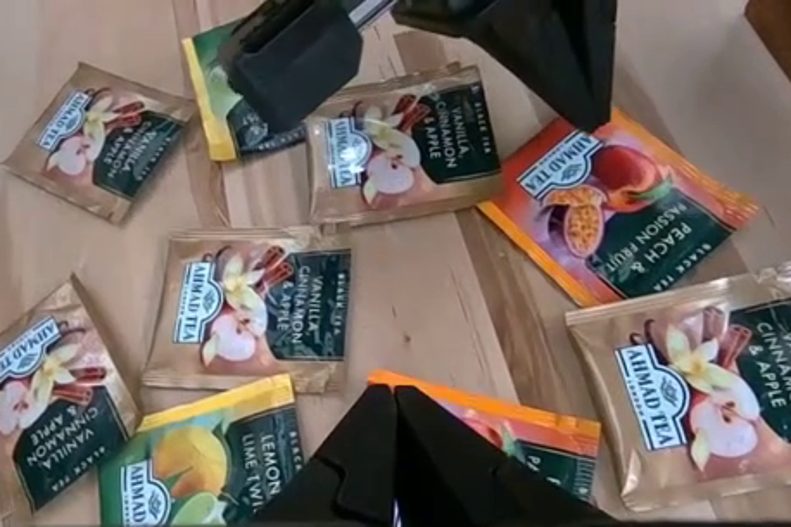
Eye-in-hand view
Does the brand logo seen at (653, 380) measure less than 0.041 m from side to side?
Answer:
Yes
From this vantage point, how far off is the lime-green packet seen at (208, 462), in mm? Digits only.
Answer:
190
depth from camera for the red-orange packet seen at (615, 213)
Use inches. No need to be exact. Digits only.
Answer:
8
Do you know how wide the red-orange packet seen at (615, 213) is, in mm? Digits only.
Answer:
75
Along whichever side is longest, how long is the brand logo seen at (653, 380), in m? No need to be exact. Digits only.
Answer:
0.03
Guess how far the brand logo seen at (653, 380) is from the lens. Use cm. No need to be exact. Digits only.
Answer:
18
